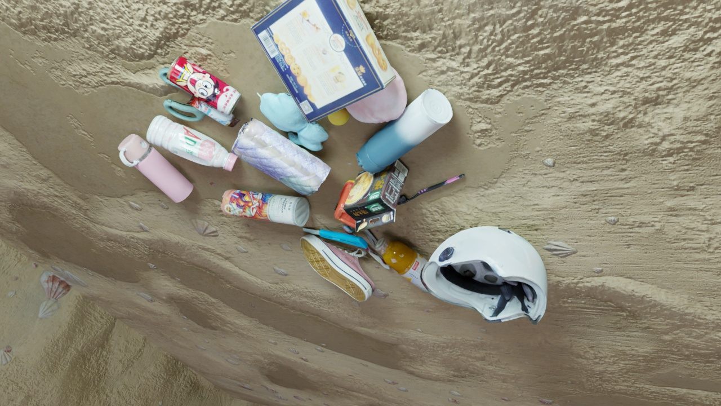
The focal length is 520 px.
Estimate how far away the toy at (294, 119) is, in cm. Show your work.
Edge pixels: (257, 92), (316, 151)
Real size across the view ≈ 15.9 cm
Apparent size = sqrt((316 - 257)^2 + (151 - 92)^2) = 83 px
Depth = focal length * real size / apparent size = 520 * 15.9 / 83 = 99.6 cm
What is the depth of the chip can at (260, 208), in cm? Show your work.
Edge pixels: (222, 199), (309, 213)
Real size across the view ≈ 21.6 cm
Apparent size = sqrt((309 - 222)^2 + (213 - 199)^2) = 88 px
Depth = focal length * real size / apparent size = 520 * 21.6 / 88 = 127.6 cm
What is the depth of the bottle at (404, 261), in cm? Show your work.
Edge pixels: (378, 239), (427, 292)
Real size across the view ≈ 17.1 cm
Apparent size = sqrt((427 - 378)^2 + (292 - 239)^2) = 72 px
Depth = focal length * real size / apparent size = 520 * 17.1 / 72 = 123.5 cm
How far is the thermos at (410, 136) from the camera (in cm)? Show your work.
Edge pixels: (364, 170), (447, 98)
Real size across the view ≈ 19.4 cm
Apparent size = sqrt((447 - 364)^2 + (170 - 98)^2) = 110 px
Depth = focal length * real size / apparent size = 520 * 19.4 / 110 = 91.7 cm
